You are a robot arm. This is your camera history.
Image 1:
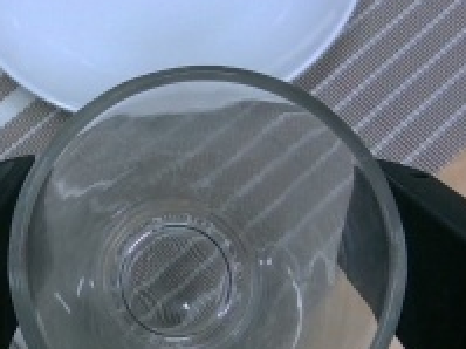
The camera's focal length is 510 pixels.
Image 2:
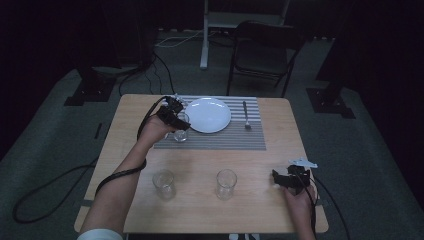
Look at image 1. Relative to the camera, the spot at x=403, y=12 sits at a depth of twenty-six centimetres.
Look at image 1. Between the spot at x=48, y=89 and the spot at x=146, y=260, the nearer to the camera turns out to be the spot at x=146, y=260.
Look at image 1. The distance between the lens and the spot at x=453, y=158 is twenty-four centimetres.
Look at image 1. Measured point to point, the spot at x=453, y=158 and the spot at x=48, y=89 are nineteen centimetres apart.
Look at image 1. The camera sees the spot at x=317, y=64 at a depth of twenty-five centimetres.
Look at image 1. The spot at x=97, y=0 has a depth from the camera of twenty-five centimetres.
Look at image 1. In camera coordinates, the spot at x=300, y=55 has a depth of twenty-four centimetres.
